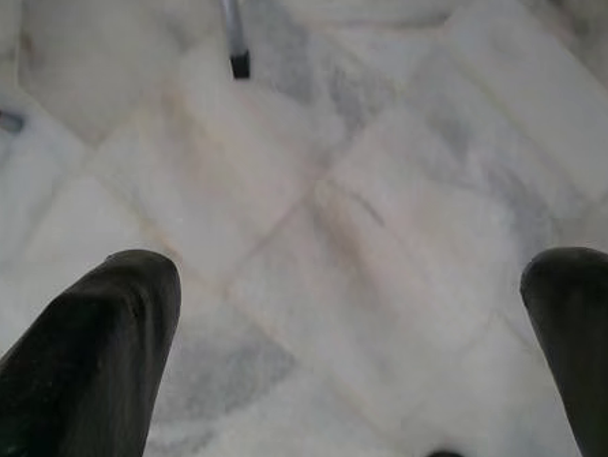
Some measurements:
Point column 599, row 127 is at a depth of 27.0 inches.
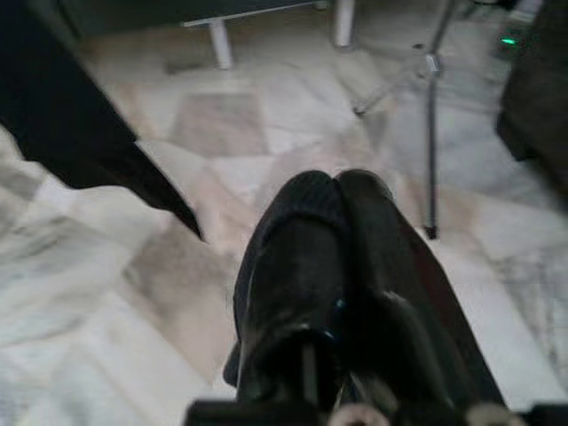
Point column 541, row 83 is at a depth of 30.9 inches.
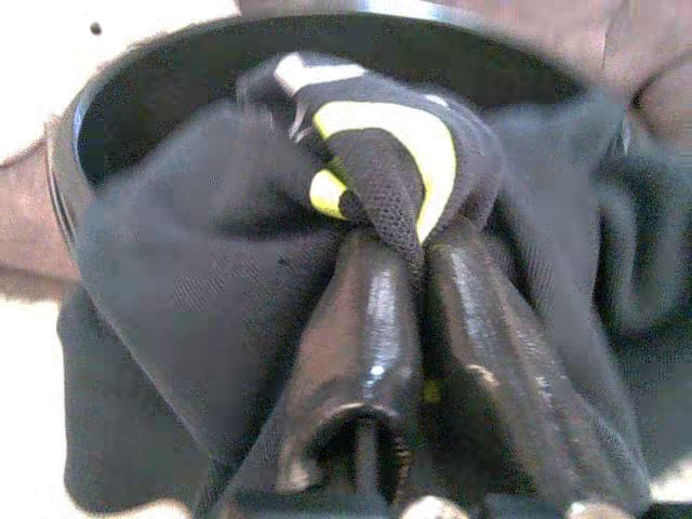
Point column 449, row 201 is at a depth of 3.0 inches.
